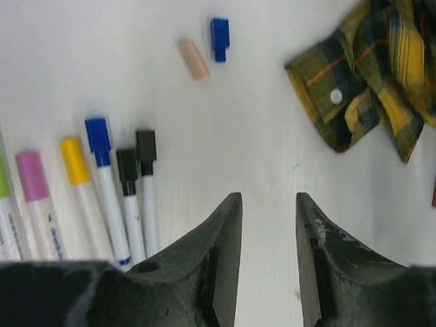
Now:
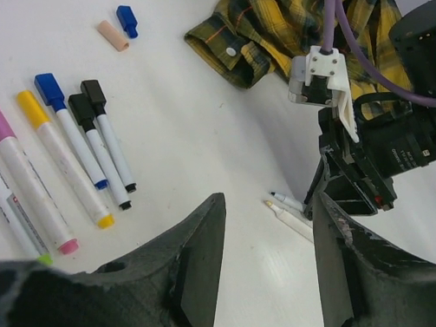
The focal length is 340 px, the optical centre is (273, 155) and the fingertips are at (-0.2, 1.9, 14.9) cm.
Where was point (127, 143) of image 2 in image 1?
[168, 210]
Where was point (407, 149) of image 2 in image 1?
out of view
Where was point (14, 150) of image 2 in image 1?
[38, 217]
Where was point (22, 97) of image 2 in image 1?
[63, 147]
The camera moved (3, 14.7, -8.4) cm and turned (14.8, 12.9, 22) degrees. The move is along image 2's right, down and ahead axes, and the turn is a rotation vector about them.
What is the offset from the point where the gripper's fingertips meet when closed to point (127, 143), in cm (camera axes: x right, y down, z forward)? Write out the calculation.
In image 1: (168, 210)
Lens distortion: small
Corrected for the turn = (168, 210) rotated by (-14.8, -12.9, -22) degrees = (116, 376)
Disparity in y = 376 - 143 = 233 px
Pixels from centre = 376 - 155 = 221 px
Depth = (focal length * move down - pixels from centre * move ahead) / disparity = (340 * 14.7 - 221 * (-8.4)) / 233 = (4998 - (-1856.4)) / 233 = 6854.4 / 233 = 29.4 cm
Right of the camera = (x - centre x) * depth / focal length = (127 - 273) * 29.4 / 340 = -12.6 cm
Down from the camera = (y - centre y) * depth / focal length = (143 - 155) * 29.4 / 340 = -1.0 cm
From the fingertips = (right, down, depth) - fingertips = (-12.6, -1.0, 29.4) - (-0.2, 1.9, 14.9) = (-12.4, -2.9, 14.5) cm
Would the fingertips close on that exact spot? no
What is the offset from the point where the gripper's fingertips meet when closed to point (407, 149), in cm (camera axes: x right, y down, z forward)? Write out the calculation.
In image 1: out of view, so can't triangulate
Depth: about 28.2 cm
Right of the camera: about 11.3 cm
Down from the camera: about -0.5 cm
From the fingertips = (right, down, depth) - fingertips = (11.3, -0.5, 28.2) - (-0.2, 1.9, 14.9) = (11.5, -2.4, 13.3) cm
Would the fingertips close on that exact spot? no
